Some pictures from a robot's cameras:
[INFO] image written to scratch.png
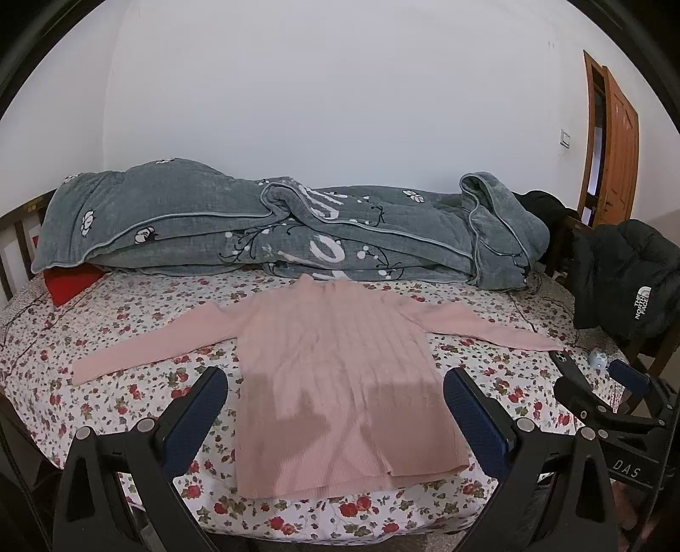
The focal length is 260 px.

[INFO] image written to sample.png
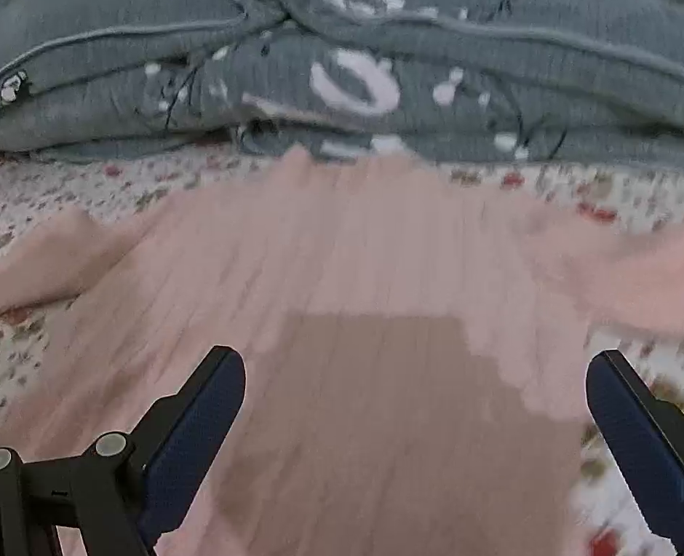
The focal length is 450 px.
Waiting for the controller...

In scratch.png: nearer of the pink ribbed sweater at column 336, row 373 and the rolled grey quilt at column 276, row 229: pink ribbed sweater
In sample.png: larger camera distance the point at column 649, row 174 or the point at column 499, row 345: point at column 649, row 174
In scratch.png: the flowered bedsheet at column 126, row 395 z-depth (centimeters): 31.0
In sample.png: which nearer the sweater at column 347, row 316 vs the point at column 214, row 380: point at column 214, row 380
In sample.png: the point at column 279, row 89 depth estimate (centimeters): 44.4
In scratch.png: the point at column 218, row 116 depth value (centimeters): 73.1
